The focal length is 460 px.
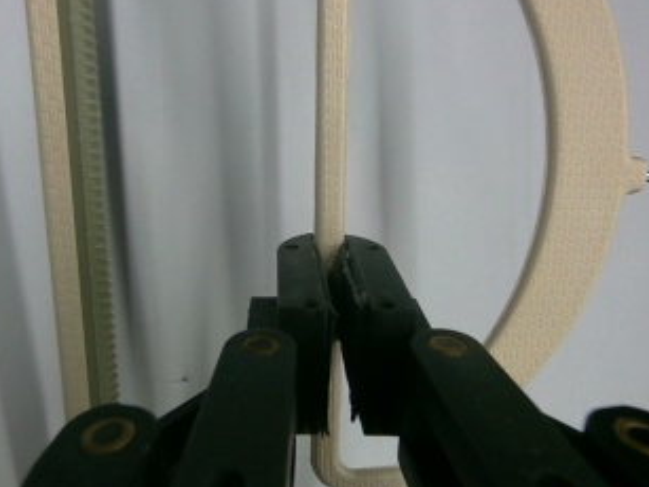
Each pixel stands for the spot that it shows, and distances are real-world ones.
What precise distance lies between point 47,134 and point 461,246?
0.187 m

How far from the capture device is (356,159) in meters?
0.183

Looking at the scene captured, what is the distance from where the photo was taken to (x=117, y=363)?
0.131 metres

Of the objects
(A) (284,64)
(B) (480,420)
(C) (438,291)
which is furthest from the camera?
(C) (438,291)

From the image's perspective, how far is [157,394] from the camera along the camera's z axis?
139 millimetres

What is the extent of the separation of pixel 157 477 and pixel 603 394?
1.149 feet

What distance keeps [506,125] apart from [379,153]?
91 mm

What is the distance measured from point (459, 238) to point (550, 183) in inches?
5.27

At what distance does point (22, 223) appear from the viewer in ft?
0.379

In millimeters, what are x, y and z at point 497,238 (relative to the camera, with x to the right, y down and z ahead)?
(88, -3, 242)

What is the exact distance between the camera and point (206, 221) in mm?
147

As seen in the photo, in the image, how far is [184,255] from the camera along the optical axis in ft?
0.469

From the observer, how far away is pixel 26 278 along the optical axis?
0.383 feet

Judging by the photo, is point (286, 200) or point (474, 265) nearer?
point (286, 200)

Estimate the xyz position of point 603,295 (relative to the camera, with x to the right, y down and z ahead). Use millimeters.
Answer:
(183, 34, 317)

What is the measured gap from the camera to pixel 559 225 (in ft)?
0.301

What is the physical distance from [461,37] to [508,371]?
17.6 cm

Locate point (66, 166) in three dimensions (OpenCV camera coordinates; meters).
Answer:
(-0.047, -0.014, 0.081)

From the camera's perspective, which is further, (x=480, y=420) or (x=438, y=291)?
(x=438, y=291)

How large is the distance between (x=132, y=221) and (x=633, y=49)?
35.7 cm

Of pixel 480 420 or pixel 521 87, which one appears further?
pixel 521 87

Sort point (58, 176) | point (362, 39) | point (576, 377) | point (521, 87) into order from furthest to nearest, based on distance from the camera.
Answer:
point (576, 377) → point (521, 87) → point (362, 39) → point (58, 176)

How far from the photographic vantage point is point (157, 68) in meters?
0.135
